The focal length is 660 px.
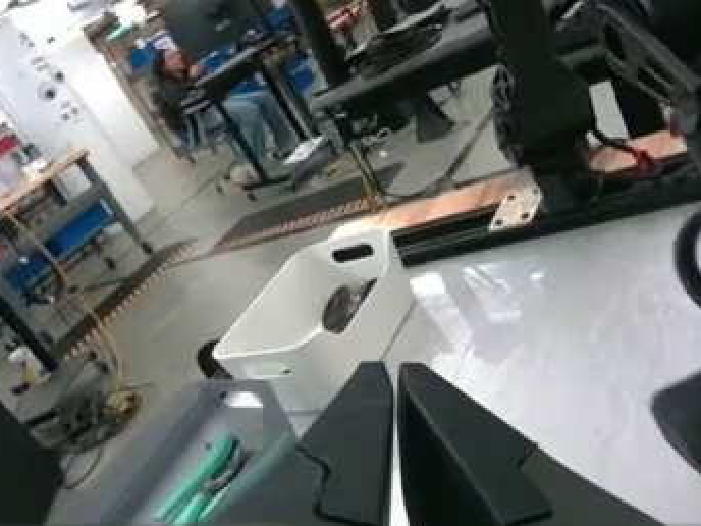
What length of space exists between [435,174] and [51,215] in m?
2.819

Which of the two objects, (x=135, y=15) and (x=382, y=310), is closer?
(x=382, y=310)

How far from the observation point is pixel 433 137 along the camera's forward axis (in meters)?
4.159

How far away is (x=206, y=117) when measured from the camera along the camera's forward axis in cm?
459.0

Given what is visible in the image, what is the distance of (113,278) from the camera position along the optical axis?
16.214ft

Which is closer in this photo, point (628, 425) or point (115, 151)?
point (628, 425)

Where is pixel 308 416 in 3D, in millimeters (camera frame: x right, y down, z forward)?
(-39, 144, 614)

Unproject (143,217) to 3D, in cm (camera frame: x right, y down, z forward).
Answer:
(-180.4, -39.8, 571.0)

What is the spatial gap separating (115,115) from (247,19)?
6.103 ft

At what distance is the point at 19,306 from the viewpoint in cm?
343.9

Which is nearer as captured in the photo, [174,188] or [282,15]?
[282,15]

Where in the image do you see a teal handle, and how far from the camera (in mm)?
(198, 474), 578 mm

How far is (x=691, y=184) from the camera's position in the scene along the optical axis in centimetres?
59.3

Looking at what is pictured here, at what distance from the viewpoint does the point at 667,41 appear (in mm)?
271

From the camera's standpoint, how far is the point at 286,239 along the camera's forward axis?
392.1 cm

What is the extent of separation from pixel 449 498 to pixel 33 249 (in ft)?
12.699

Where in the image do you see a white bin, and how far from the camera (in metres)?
(318, 310), 0.752 metres

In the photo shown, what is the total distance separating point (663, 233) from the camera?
1.920 feet

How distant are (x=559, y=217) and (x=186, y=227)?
16.114 ft
